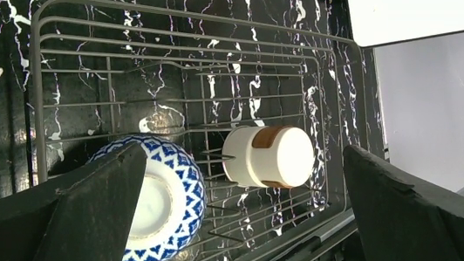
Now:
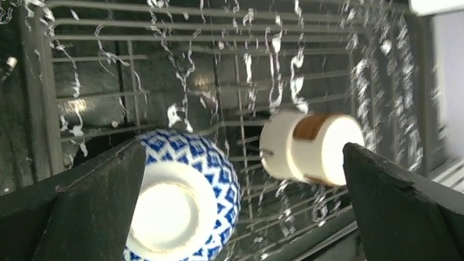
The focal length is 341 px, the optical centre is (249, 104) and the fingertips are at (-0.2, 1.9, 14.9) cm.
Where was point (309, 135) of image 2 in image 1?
[266, 143]
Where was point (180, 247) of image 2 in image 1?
[153, 234]
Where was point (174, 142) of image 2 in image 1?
[148, 143]
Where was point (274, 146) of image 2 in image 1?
[235, 152]
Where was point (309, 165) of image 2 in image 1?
[266, 171]
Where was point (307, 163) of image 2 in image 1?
[264, 169]
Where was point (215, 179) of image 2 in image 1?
[185, 175]
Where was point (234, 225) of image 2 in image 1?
[200, 219]
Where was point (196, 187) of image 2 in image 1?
[169, 180]
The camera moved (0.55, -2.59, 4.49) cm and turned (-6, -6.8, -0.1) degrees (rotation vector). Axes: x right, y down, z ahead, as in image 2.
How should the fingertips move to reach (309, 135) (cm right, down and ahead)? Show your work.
In image 1: (266, 143)
Lens distortion: small
Corrected for the turn = (266, 143) rotated by (6, 6.8, 0.1) degrees = (307, 107)
Shift in y = 107 − 135 = -28 px
Pixels from centre = 107 − 104 = 3 px
Depth = (focal length × move down − pixels from centre × move ahead) ÷ shift = (341 × (-2.59) − 3 × 4.49) ÷ (-28) = (-883.19 − 13.47) ÷ (-28) = -896.66 ÷ (-28) = 32.0 cm
Right of the camera = (x − centre x) × depth ÷ focal length = (309 − 249) × 32.0 ÷ 341 = 5.6 cm
Down from the camera = (y − centre y) × depth ÷ focal length = (135 − 104) × 32.0 ÷ 341 = 2.9 cm
Offset = (right, down, depth) − fingertips = (5.6, 2.9, 32.0) − (-0.2, 1.9, 14.9) = (5.8, 1.0, 17.1) cm
Between the fingers? no
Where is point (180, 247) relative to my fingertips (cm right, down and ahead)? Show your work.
In image 1: (153, 234)
Lens distortion: small
Corrected for the turn = (153, 234) rotated by (6, 6.8, 0.1) degrees = (198, 192)
Shift in y = 192 − 247 = -55 px
Pixels from centre = 192 − 104 = 88 px
Depth = (focal length × move down − pixels from centre × move ahead) ÷ shift = (341 × (-2.59) − 88 × 4.49) ÷ (-55) = (-883.19 − 395.12) ÷ (-55) = -1278.31 ÷ (-55) = 23.2 cm
Right of the camera = (x − centre x) × depth ÷ focal length = (180 − 249) × 23.2 ÷ 341 = -4.7 cm
Down from the camera = (y − centre y) × depth ÷ focal length = (247 − 104) × 23.2 ÷ 341 = 9.7 cm
Offset = (right, down, depth) − fingertips = (-4.7, 9.7, 23.2) − (-0.2, 1.9, 14.9) = (-4.5, 7.8, 8.3) cm
Between the fingers? no
